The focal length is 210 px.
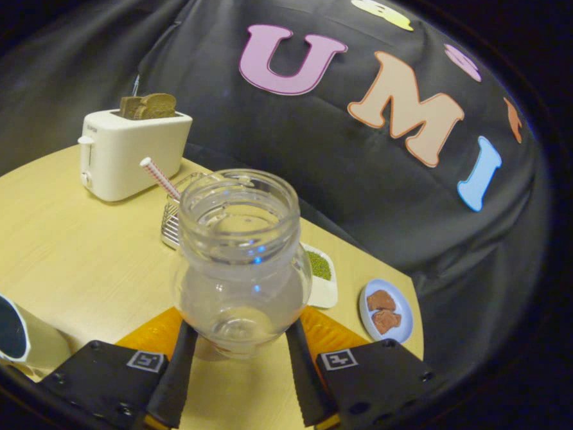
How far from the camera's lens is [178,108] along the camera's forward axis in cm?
62.9

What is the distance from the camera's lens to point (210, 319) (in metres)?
0.08

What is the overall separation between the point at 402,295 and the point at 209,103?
893 mm

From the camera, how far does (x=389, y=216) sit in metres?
0.65

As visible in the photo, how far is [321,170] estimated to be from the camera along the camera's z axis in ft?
2.12

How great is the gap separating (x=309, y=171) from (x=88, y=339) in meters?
0.69

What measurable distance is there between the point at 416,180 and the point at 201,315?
0.69 meters

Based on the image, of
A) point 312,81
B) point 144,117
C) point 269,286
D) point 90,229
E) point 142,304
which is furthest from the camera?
point 312,81

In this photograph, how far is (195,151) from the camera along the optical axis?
27.83 inches

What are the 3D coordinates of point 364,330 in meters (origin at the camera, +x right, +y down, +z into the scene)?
(0.164, 0.248, 0.329)

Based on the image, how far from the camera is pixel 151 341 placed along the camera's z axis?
2.77 inches

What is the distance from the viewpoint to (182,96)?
60.2 cm

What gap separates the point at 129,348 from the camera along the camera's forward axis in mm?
53

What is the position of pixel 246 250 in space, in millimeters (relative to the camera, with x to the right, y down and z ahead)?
(-13, 13, 67)

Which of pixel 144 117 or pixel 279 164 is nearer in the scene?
pixel 144 117

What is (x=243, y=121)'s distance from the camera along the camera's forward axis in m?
0.62

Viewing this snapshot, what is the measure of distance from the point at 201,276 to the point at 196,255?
1.4 centimetres

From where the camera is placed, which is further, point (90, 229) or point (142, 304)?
point (90, 229)

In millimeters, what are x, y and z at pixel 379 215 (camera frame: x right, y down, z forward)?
(315, 0, 658)

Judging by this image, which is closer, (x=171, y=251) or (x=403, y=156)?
(x=171, y=251)

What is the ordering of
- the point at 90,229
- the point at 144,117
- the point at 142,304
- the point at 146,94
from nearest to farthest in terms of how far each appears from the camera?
the point at 142,304 < the point at 90,229 < the point at 144,117 < the point at 146,94

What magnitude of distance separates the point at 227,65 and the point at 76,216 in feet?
2.24

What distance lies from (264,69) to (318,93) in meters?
0.19
